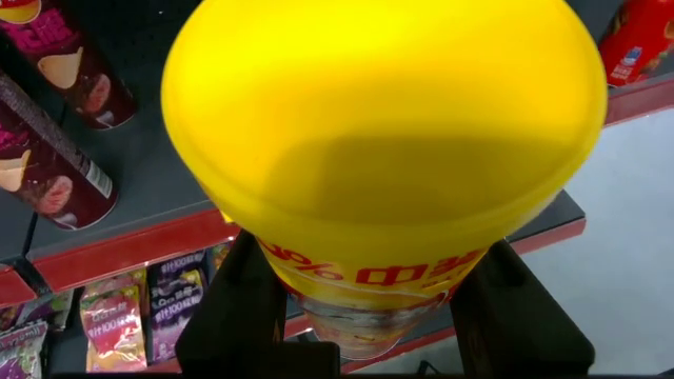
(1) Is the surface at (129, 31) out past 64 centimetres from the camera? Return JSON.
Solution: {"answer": false}
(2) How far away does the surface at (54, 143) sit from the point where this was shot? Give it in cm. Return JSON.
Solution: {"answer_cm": 28.9}
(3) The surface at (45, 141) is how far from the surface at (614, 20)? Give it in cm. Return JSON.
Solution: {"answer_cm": 58.7}
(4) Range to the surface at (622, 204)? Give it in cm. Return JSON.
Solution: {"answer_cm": 135.2}
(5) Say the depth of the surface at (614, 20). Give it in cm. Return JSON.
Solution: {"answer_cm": 39.2}
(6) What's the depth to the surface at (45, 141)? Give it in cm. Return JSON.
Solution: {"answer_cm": 28.2}
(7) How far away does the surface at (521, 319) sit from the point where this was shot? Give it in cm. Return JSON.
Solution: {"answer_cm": 7.0}
